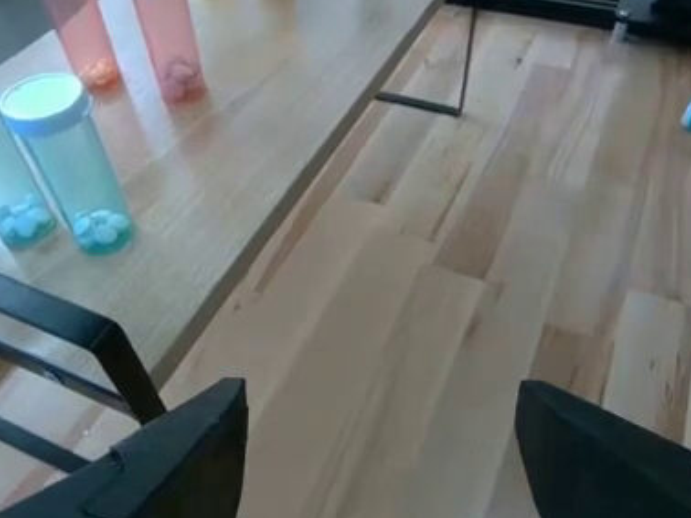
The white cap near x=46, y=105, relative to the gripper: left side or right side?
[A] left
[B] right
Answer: A
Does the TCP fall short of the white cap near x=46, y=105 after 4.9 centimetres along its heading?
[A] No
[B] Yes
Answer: B
